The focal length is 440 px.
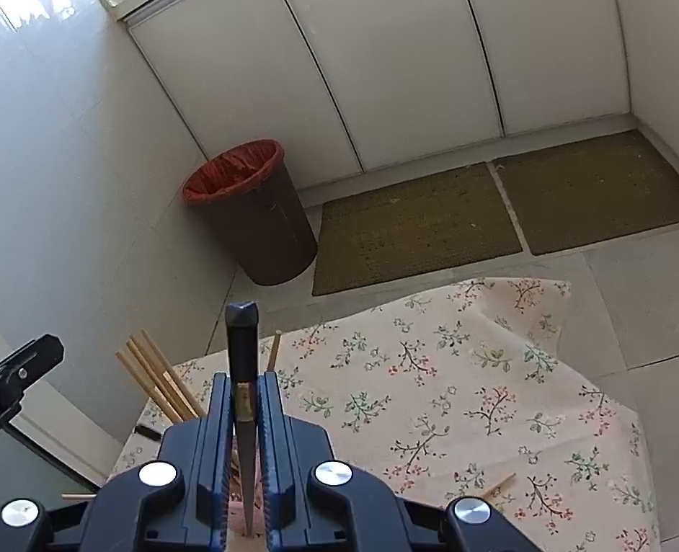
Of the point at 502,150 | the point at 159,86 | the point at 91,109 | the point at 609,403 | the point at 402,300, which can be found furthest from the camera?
the point at 502,150

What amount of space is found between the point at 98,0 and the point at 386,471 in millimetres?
1142

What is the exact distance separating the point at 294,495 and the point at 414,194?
115.9 centimetres

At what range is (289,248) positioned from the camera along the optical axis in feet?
3.536

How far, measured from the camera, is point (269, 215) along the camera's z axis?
3.261 ft

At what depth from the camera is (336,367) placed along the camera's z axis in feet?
1.692

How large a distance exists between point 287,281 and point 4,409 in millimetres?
983

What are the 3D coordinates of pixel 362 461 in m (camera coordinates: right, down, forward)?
(0.030, 0.187, 0.427)

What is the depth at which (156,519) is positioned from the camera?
0.205ft

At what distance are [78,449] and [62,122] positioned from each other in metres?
0.600

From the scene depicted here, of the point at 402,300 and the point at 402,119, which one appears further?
the point at 402,119

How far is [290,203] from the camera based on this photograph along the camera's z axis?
1034 millimetres

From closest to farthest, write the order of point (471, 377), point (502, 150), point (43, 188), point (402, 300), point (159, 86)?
point (471, 377) < point (402, 300) < point (43, 188) < point (159, 86) < point (502, 150)

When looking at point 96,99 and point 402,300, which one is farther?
point 96,99

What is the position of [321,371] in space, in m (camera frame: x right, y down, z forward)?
(-0.020, 0.113, 0.521)

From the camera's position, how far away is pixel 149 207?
91.6 cm

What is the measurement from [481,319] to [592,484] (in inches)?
8.77

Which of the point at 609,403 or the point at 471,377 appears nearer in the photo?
the point at 609,403

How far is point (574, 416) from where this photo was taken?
380mm

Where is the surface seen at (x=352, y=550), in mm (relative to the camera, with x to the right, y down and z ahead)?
(4, 42, 59)

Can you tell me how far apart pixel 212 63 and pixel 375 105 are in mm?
420

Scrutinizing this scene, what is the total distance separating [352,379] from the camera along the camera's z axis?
0.498m

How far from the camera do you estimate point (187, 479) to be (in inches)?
2.94
